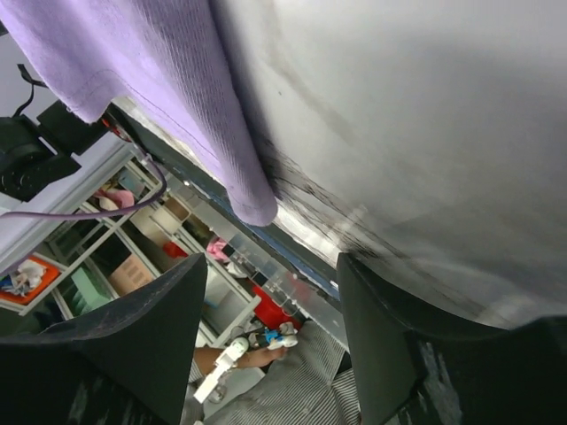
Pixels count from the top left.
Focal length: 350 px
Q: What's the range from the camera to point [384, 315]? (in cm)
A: Maybe 8.0cm.
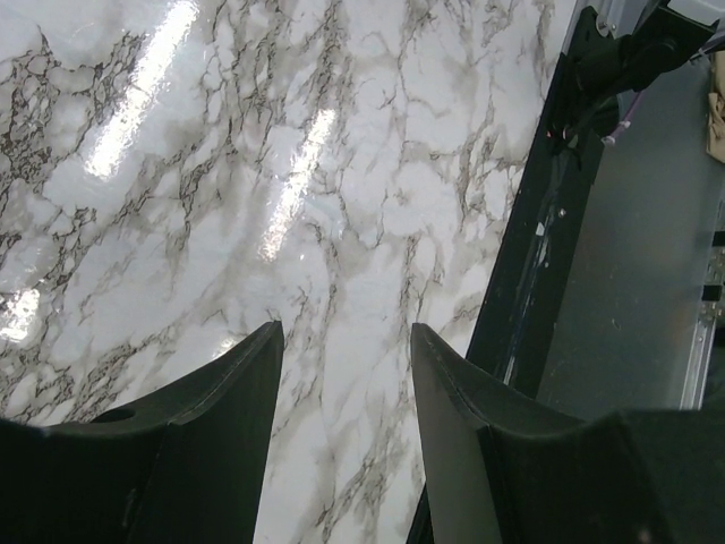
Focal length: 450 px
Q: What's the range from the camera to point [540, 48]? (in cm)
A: Maybe 53.2cm.
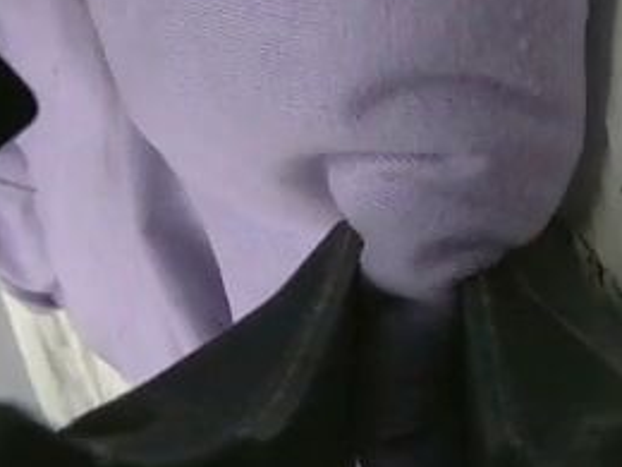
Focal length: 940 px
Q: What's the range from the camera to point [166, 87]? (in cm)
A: Maybe 13.7cm.
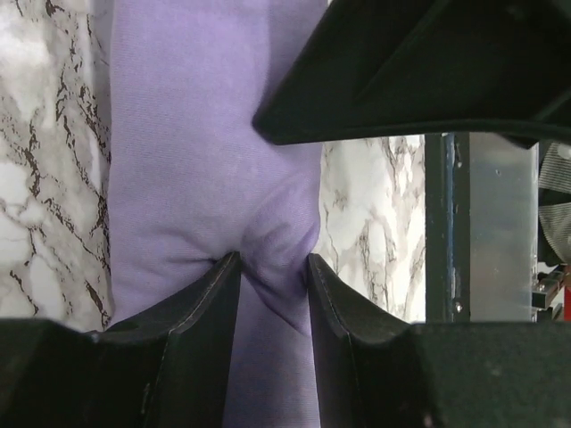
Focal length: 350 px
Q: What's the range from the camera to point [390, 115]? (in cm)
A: Maybe 10.6cm.
